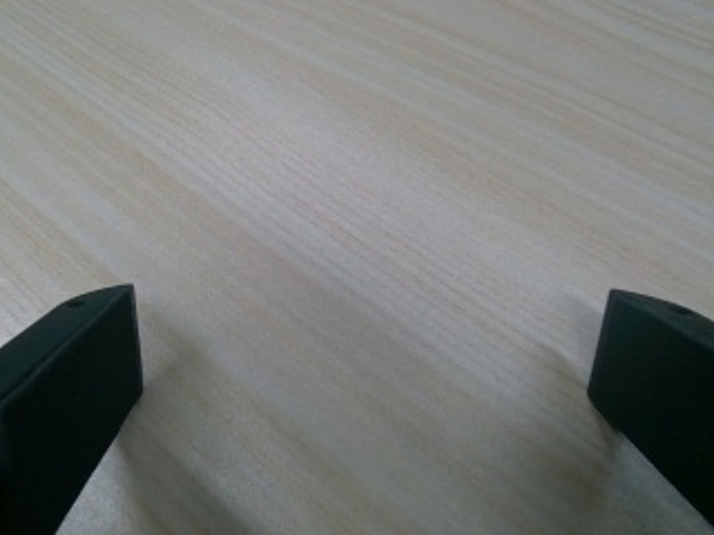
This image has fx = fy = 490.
The camera is separated from the spot at pixel (x=239, y=404) by 96 mm.
When the spot at pixel (x=594, y=65) and the spot at pixel (x=661, y=504) are compared by distance to the camera, the closer is the spot at pixel (x=661, y=504).
Between the spot at pixel (x=396, y=435) and the spot at pixel (x=512, y=56), the object deeper in the scene is the spot at pixel (x=512, y=56).
